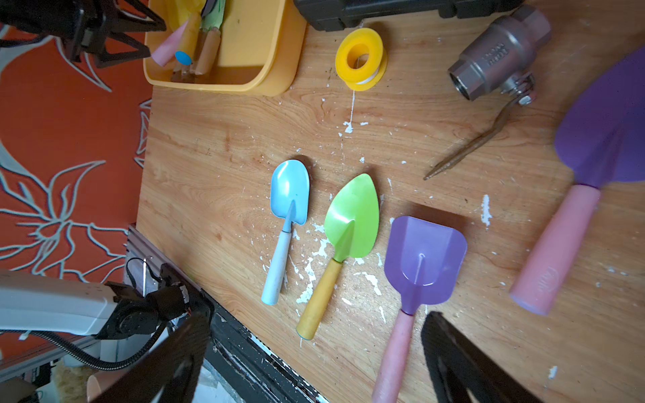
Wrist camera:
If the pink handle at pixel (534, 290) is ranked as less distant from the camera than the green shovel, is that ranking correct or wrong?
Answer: correct
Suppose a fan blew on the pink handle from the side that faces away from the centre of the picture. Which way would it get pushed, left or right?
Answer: left
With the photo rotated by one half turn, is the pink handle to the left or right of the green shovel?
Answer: left
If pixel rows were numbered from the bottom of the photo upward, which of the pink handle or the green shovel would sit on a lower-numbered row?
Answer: the pink handle
